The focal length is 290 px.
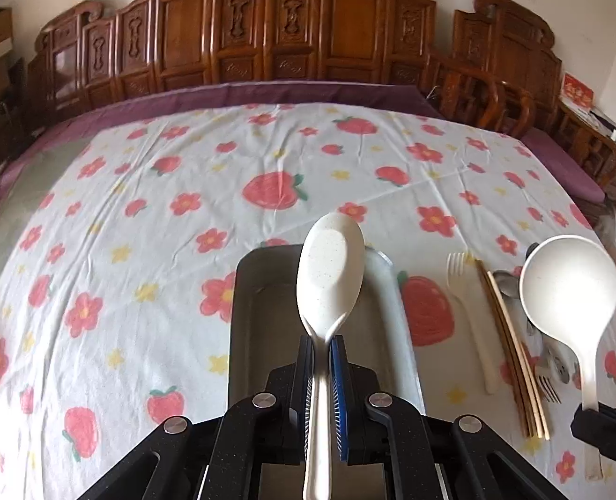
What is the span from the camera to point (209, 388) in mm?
203

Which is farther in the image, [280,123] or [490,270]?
[280,123]

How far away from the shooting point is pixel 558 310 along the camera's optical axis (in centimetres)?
10.0

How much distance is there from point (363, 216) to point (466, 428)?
0.967ft

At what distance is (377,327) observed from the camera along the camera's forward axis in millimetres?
238

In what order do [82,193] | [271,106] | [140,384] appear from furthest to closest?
[271,106] → [82,193] → [140,384]

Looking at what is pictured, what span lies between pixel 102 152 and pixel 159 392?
0.511 meters

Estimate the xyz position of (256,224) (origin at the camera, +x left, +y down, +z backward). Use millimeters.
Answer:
(59, -29, -321)

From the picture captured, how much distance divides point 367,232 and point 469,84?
2.545ft

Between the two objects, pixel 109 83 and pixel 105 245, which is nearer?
pixel 105 245

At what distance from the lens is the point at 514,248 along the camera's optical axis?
12.51 inches

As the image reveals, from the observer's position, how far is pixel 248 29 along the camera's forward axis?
90.2cm

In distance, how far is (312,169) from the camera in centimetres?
39.5

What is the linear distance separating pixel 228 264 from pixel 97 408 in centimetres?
19.6

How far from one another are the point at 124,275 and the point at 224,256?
0.389 ft

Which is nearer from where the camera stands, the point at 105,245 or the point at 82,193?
the point at 105,245

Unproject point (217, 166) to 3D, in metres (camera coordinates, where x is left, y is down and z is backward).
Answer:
(0.133, -0.123, -0.398)

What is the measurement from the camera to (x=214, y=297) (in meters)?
0.259

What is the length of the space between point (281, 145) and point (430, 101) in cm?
84.1

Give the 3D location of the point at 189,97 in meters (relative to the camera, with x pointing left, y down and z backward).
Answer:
(0.448, -0.582, -0.917)

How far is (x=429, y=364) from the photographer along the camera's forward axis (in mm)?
220

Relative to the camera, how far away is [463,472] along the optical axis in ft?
0.148

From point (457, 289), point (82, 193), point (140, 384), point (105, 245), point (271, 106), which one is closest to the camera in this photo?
point (140, 384)
